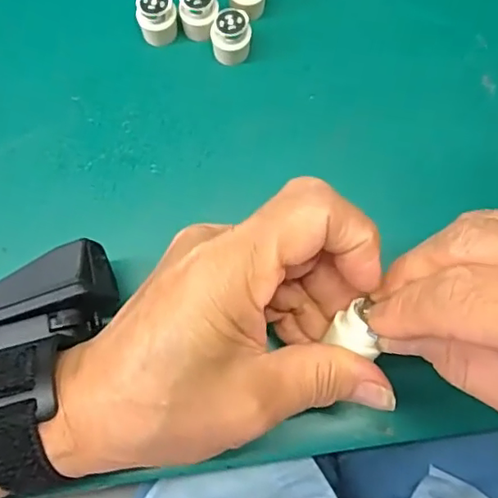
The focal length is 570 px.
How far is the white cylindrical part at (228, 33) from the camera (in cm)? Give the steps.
Endpoints: (230, 7), (230, 66)
Physical span ≈ 3.2 cm
Apparent span = 66 - 7 = 59 px
Depth = focal length · physical span / apparent span = 570 · 3.2 / 59 = 30.9 cm
